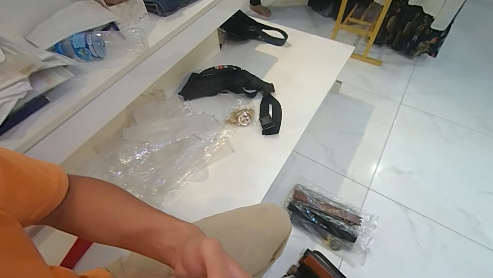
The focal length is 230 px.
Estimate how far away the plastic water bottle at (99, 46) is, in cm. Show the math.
Edges: (51, 50), (147, 40)
Physical size ~ 24.5 cm
Size in pixels = sqrt((147 - 51)**2 + (50 - 40)**2) = 97 px
Depth = focal length * physical size / size in pixels = 230 * 24.5 / 97 = 58.1 cm
